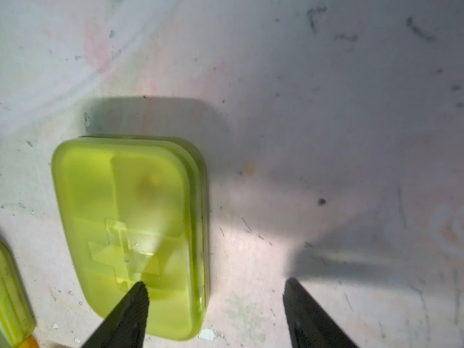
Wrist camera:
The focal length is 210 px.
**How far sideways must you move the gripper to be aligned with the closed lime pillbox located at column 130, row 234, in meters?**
Left: 0.037 meters

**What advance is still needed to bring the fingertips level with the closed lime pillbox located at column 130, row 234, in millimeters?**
9 millimeters

